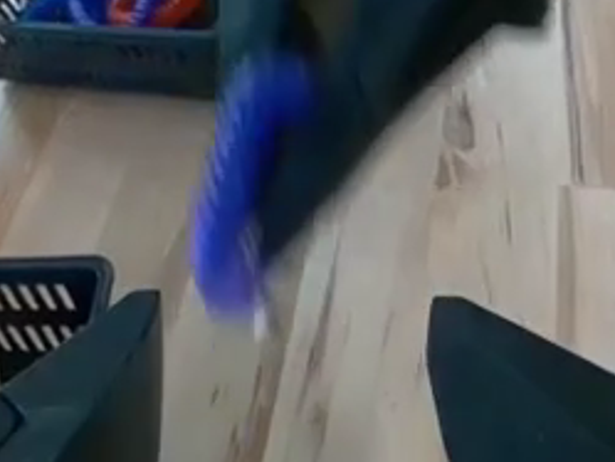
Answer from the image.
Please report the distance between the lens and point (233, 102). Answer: 0.148 meters
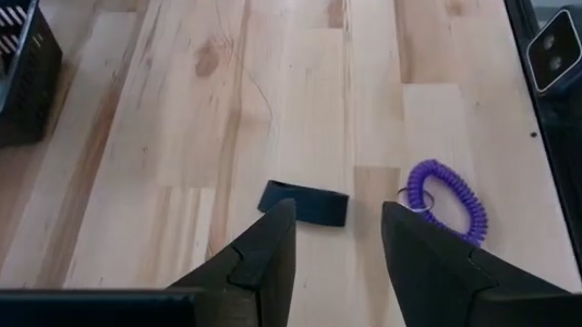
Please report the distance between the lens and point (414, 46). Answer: 0.282 meters
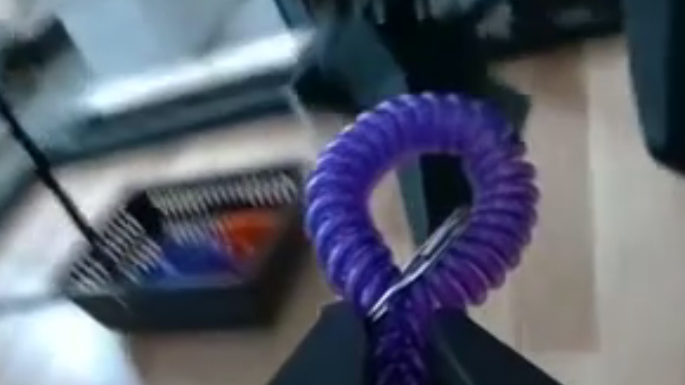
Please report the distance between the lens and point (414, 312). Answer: 0.109 meters
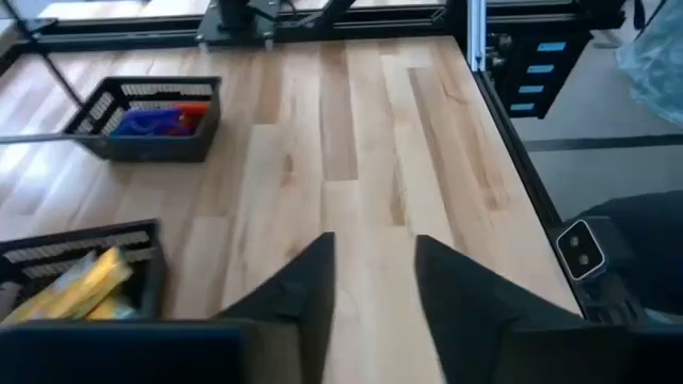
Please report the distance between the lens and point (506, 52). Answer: 0.602 meters
